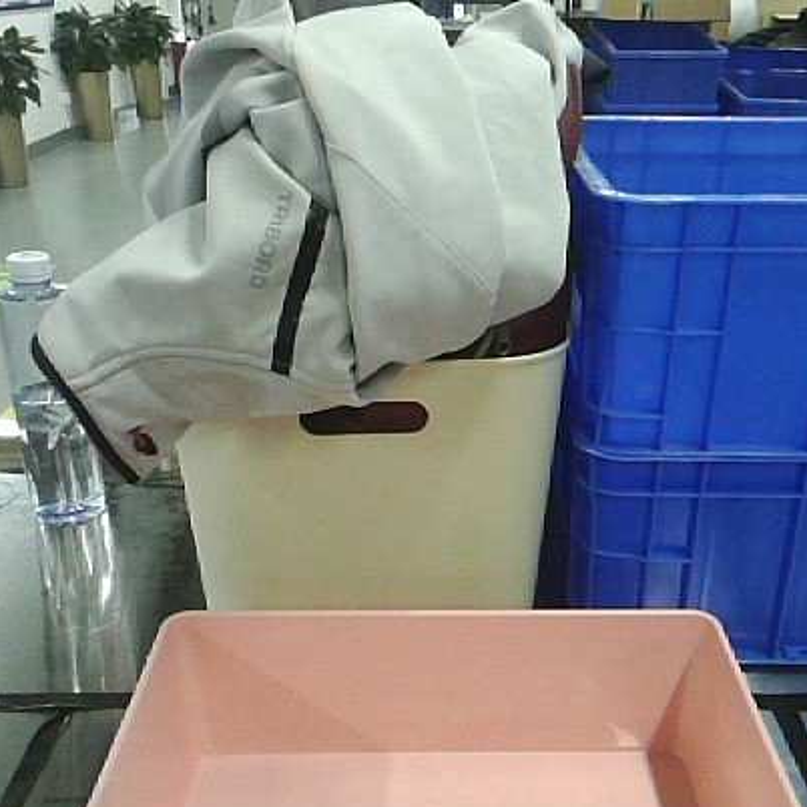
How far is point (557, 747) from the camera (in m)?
0.608
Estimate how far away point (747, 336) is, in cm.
58.9
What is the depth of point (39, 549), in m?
0.841
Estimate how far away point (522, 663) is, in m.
0.586
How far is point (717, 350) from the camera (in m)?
0.592
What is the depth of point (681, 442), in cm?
61.6
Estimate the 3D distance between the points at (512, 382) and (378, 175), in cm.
16.5
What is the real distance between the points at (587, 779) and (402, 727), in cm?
11.5
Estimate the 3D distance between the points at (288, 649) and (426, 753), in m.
0.110
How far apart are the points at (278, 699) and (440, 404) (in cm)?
20.3
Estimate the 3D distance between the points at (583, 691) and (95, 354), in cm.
33.5
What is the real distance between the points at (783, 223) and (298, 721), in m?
0.409
